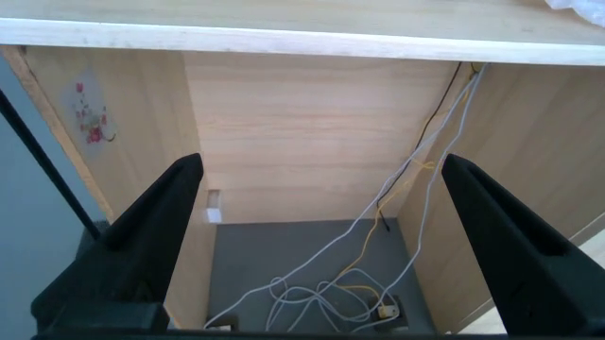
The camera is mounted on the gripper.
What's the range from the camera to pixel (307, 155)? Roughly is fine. About 95 cm.
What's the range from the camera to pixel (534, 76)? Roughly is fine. About 62 cm.
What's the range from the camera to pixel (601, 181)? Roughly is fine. About 52 cm.
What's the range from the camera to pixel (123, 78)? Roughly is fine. About 42 cm.
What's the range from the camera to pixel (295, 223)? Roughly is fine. About 118 cm.
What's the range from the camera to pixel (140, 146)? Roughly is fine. About 46 cm.
